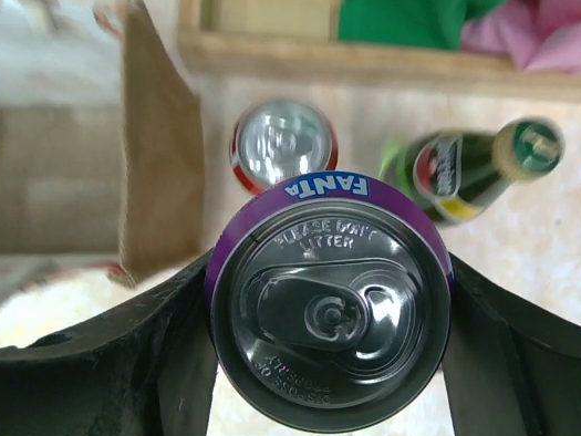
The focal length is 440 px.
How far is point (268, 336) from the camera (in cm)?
9.8
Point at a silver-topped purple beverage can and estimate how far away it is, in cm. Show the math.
Position in the image: (330, 270)
Edge pixels: (328, 172), (328, 432)
Span in the image = 432 - 172 = 260 px
Physical span ≈ 6.1 cm
Depth = focal length × physical span / span in the image = 440 × 6.1 / 260 = 10.3 cm
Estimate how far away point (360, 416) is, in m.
0.100
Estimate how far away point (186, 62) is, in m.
0.328
